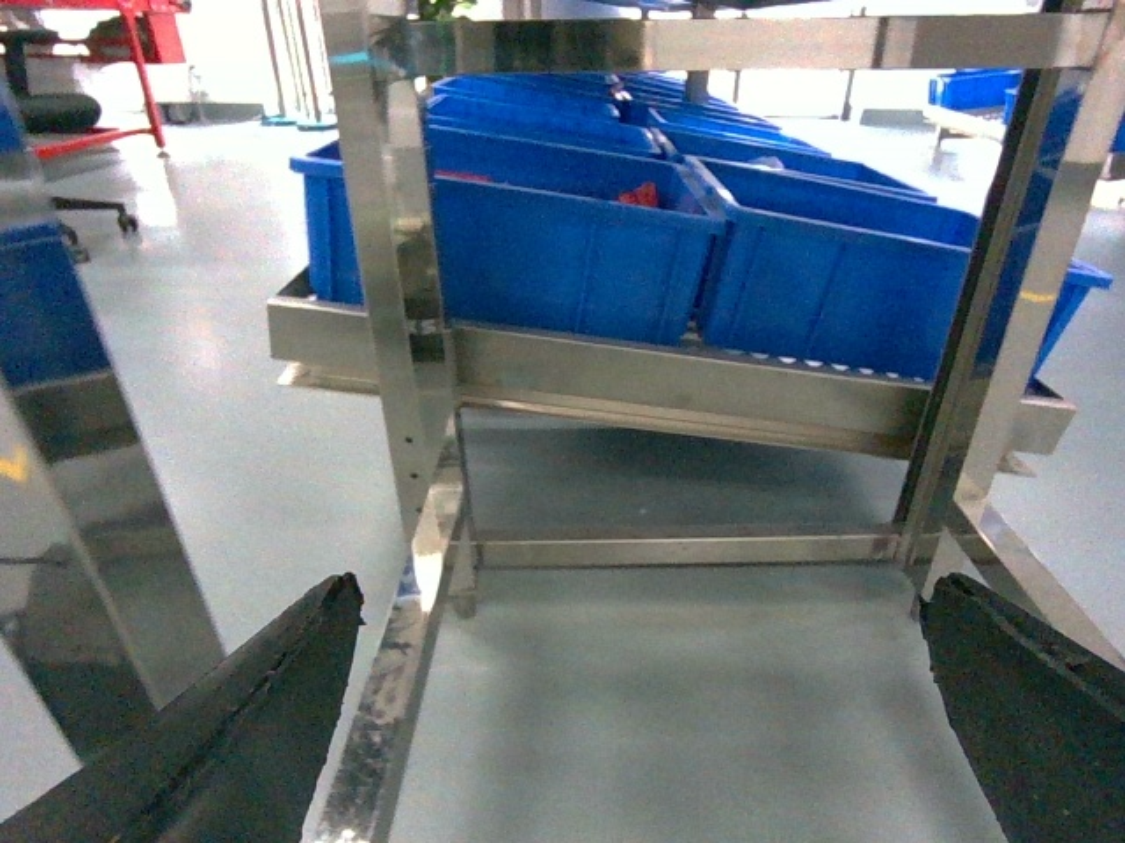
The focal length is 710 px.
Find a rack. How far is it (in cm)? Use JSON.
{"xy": [958, 425], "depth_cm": 76.0}
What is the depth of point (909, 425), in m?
0.892
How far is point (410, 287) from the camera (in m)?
0.655
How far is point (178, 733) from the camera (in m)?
0.071
